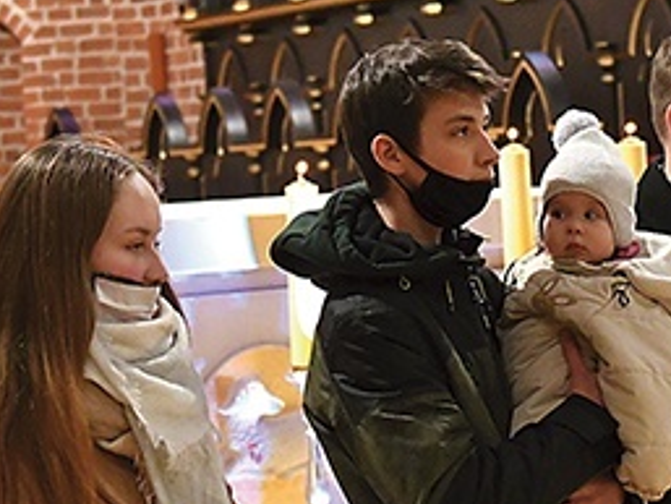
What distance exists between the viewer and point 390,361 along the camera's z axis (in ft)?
8.53

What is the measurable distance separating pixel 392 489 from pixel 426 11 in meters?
7.49

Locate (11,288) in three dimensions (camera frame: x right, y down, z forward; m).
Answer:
(-0.34, 0.04, 2.44)

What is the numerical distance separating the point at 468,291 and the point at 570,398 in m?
0.18

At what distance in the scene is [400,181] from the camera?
106 inches

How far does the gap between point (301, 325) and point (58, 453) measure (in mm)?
2493

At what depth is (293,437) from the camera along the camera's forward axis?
18.0 feet

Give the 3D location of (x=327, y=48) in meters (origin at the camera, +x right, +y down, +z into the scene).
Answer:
(-0.04, -0.97, 10.97)

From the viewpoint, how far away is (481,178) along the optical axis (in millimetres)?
2683

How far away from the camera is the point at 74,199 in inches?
96.6

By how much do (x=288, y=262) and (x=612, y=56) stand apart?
6.12 m

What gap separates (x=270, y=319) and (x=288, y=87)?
5.18 meters

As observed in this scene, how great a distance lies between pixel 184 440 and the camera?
2.46m

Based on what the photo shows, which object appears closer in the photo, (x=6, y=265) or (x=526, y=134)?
(x=6, y=265)

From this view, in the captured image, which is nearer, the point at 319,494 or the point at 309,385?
the point at 309,385

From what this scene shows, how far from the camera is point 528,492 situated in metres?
2.56

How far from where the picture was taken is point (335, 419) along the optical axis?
266 centimetres

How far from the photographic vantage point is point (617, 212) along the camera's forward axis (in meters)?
2.70

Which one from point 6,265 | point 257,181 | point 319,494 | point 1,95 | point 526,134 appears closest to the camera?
point 6,265

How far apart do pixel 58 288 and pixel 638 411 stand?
2.27 ft

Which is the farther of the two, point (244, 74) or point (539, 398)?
point (244, 74)

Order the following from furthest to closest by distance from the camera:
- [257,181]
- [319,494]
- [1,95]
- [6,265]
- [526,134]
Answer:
[1,95], [257,181], [526,134], [319,494], [6,265]

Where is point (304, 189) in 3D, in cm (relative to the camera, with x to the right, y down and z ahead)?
(-7, -14, 514)
